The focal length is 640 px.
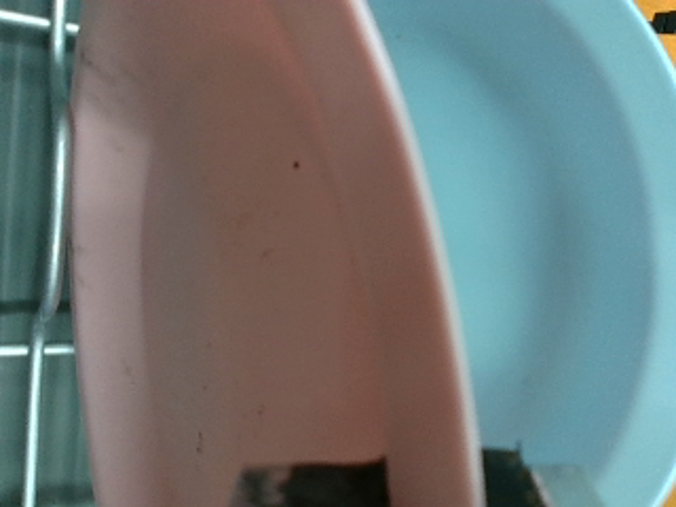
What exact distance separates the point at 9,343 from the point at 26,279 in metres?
0.021

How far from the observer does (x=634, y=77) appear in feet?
0.354

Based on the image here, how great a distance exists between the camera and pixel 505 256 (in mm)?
137

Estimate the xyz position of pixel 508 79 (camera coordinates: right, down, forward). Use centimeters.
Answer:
(3.2, -3.5, 13.0)

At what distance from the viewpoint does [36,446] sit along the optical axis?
0.221 meters

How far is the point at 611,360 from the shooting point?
0.380ft

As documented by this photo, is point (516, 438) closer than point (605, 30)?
No

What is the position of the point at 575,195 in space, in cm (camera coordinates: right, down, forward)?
(4.3, -1.1, 12.3)

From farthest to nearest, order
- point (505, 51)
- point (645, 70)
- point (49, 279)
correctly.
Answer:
1. point (49, 279)
2. point (505, 51)
3. point (645, 70)

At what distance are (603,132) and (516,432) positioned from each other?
6.2 cm

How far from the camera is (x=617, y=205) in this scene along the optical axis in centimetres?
11.4

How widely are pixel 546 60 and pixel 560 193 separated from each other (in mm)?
25

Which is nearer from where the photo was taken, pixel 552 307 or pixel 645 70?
pixel 645 70

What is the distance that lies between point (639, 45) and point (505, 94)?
3.0 centimetres

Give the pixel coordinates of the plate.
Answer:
(254, 254)

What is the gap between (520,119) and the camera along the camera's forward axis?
131 mm

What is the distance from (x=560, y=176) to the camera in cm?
12.5

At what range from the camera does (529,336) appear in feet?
0.440
